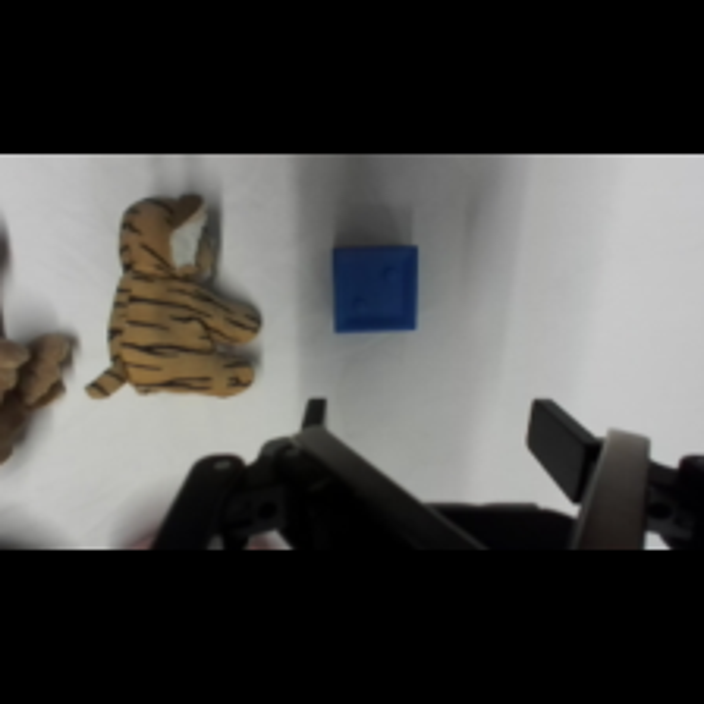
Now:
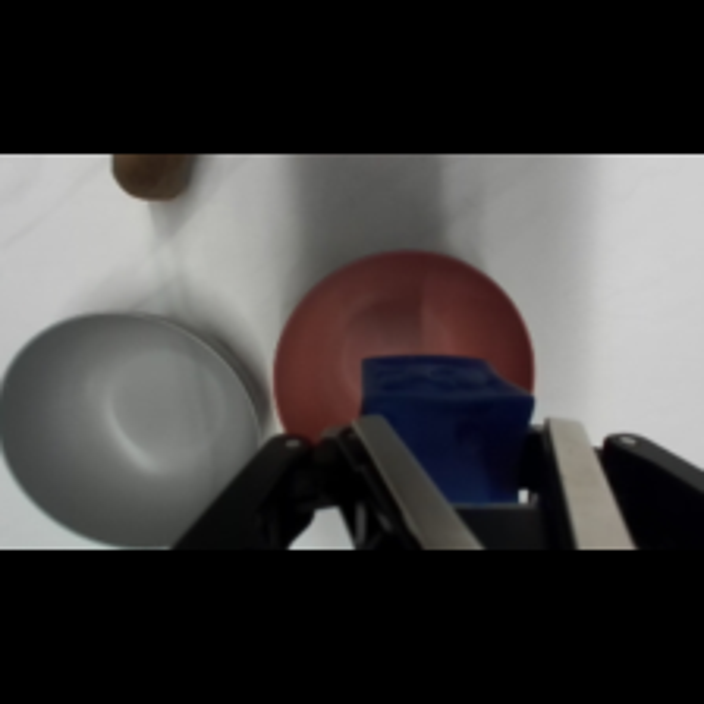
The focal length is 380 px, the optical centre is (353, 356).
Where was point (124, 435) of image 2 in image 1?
out of view
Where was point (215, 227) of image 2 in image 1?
[49, 471]
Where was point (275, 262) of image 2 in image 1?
[103, 501]
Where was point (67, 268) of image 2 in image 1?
out of view
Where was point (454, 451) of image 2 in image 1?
out of view
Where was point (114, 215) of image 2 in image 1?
out of view
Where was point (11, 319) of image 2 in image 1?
out of view
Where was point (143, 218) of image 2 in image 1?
out of view
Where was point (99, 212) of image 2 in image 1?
out of view
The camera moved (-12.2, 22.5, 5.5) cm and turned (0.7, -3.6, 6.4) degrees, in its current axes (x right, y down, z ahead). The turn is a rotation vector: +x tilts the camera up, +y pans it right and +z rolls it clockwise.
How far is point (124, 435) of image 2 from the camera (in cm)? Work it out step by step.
Same point in image 1: out of view, so can't triangulate
Estimated depth ≈ 31.4 cm
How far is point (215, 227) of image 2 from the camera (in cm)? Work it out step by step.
Same point in image 1: (49, 471)
Lens distortion: small
Without the rotation = (49, 471) rotated by (-0.7, 3.6, -6.4) degrees = (99, 501)
Shift in y = 501 − 227 = 274 px
Pixels from centre = 501 − 356 = 145 px
Depth = (focal length × move down − pixels from centre × move ahead) ÷ shift = (380 × 22.5 − 145 × 5.5) ÷ 274 = (8550 − 797.5) ÷ 274 = 7752.5 ÷ 274 = 28.3 cm
